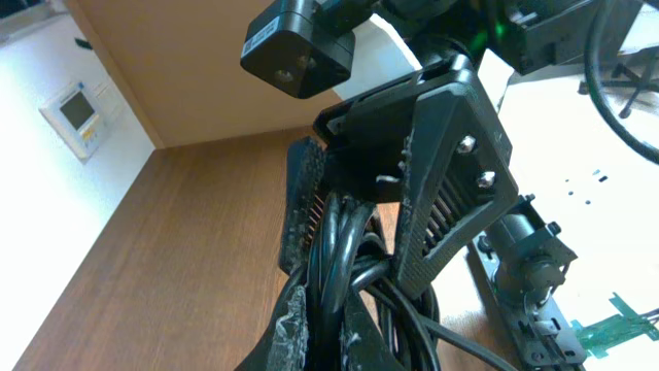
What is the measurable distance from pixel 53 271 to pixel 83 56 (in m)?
0.472

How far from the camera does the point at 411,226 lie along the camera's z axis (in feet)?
0.408

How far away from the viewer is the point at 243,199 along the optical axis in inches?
29.08

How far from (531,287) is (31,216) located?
79.3cm

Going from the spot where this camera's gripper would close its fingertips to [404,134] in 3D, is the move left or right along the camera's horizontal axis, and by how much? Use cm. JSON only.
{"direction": "right", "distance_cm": 3.8}

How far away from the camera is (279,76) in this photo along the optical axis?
0.553ft

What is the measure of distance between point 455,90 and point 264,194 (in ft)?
2.111

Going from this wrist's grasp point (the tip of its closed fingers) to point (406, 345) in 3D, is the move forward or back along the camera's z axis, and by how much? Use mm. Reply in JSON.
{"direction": "forward", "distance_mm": 23}

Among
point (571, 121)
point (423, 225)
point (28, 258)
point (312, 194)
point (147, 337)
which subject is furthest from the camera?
point (571, 121)

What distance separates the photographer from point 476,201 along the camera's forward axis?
0.492 ft

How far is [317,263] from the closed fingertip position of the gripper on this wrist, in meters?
0.012

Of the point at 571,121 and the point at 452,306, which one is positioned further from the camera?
the point at 571,121

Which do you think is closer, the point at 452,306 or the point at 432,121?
the point at 432,121

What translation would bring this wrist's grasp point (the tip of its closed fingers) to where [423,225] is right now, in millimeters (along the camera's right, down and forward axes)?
(37, -19, 34)

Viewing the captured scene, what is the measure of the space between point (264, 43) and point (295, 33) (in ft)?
0.057

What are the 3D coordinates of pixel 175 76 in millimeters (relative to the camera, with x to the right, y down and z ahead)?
(-388, -275, 835)

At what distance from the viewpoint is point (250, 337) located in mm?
496

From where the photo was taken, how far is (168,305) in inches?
22.11

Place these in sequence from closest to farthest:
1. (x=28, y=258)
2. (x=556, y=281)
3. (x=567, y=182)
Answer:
(x=567, y=182) → (x=556, y=281) → (x=28, y=258)

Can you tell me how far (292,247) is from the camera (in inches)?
6.87

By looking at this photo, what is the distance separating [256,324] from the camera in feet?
1.677

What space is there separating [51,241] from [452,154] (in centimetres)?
75.0

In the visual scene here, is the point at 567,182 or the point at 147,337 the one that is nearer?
the point at 567,182

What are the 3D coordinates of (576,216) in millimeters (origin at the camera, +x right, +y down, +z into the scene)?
(262, 33, 353)

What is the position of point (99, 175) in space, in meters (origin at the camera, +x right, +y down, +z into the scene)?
(-0.518, -0.024, 0.744)

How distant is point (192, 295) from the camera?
0.570m

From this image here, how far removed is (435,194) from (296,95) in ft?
0.308
